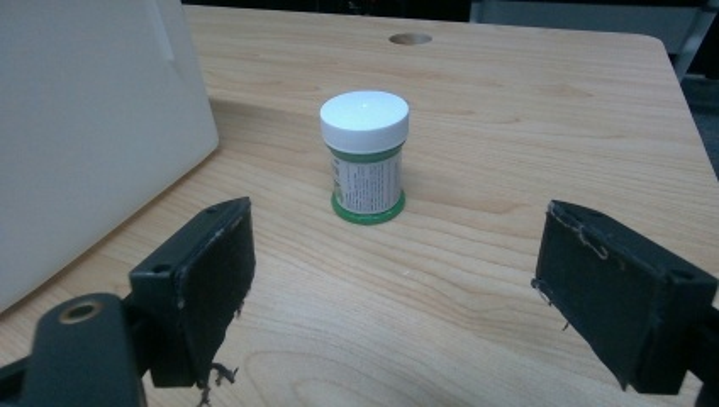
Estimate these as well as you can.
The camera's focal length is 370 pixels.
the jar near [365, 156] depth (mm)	161
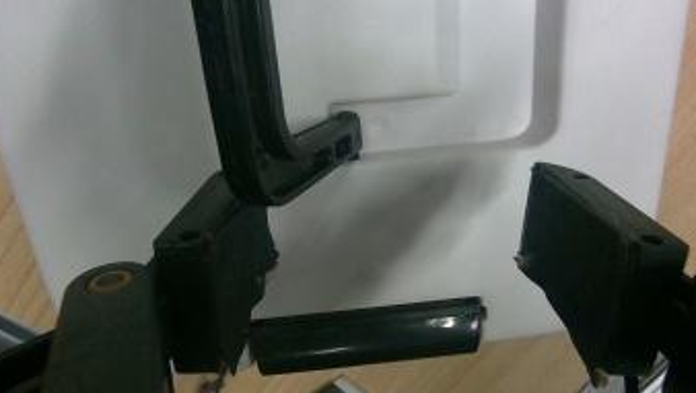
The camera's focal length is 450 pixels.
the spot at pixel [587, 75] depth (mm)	114
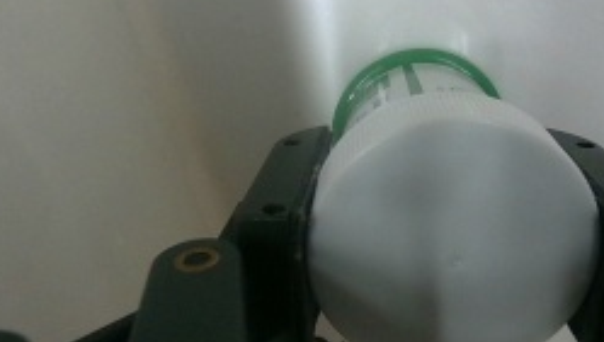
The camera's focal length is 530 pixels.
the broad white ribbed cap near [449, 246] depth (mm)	76
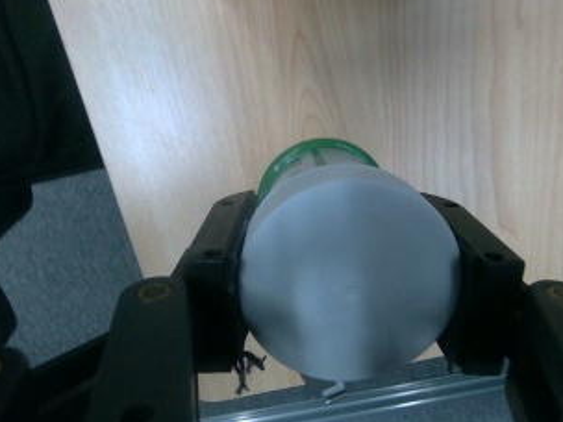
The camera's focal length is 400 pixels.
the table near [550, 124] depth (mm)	248
